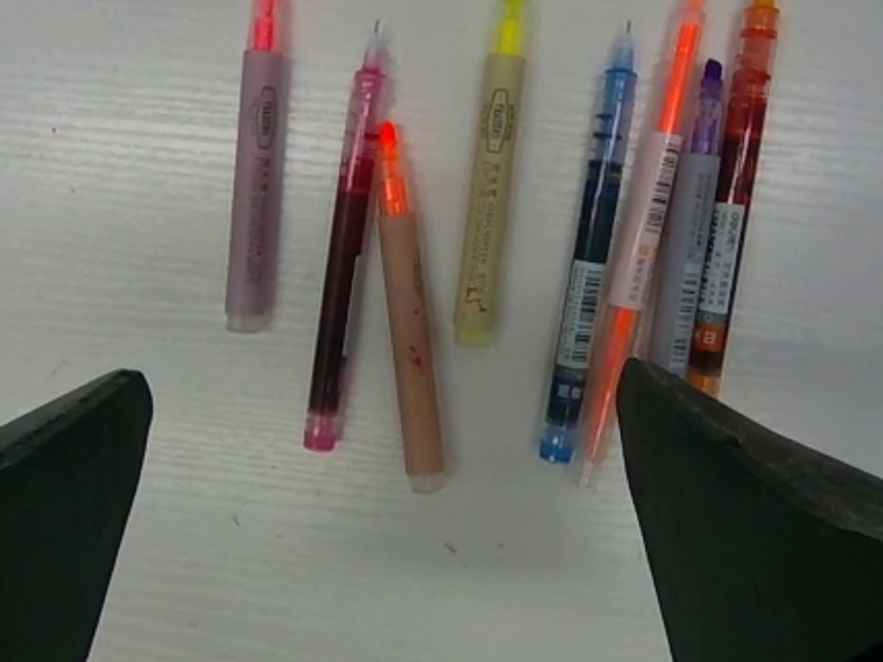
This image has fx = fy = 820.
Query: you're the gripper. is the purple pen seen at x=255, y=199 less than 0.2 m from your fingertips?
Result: Yep
